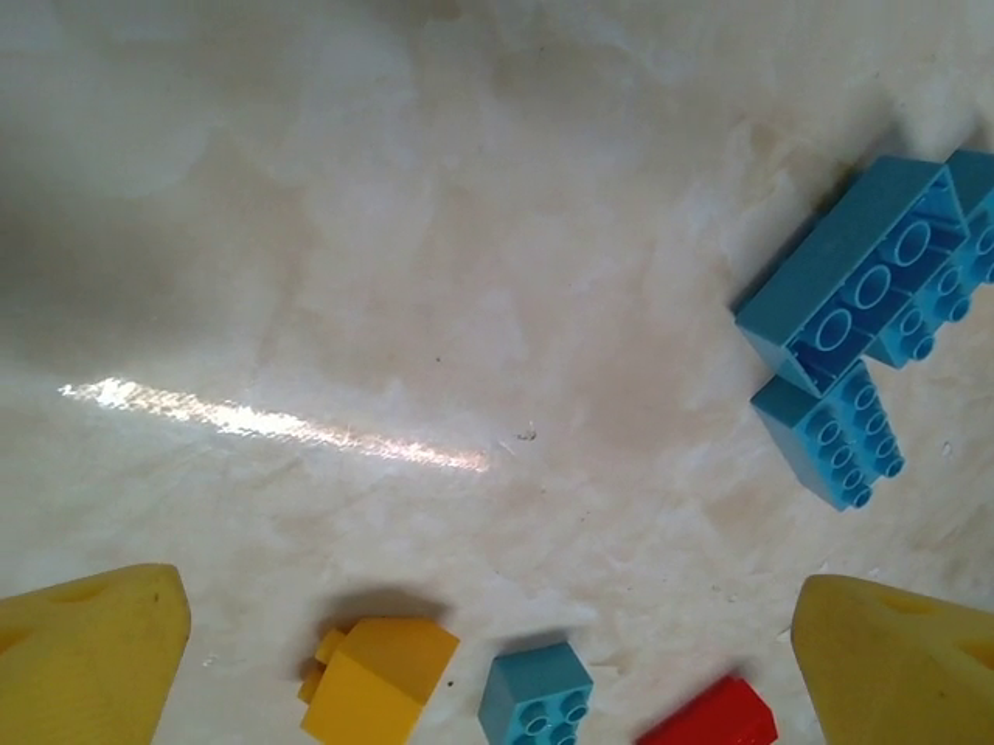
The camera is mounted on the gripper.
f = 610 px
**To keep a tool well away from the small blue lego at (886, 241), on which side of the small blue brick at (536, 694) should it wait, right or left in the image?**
left

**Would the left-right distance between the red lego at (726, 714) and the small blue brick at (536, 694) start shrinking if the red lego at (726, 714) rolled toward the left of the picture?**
yes

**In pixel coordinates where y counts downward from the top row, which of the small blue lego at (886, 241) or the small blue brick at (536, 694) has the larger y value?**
the small blue brick

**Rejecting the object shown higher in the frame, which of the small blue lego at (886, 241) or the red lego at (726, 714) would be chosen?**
the red lego

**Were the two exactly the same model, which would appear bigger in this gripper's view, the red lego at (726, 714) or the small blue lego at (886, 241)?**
the small blue lego

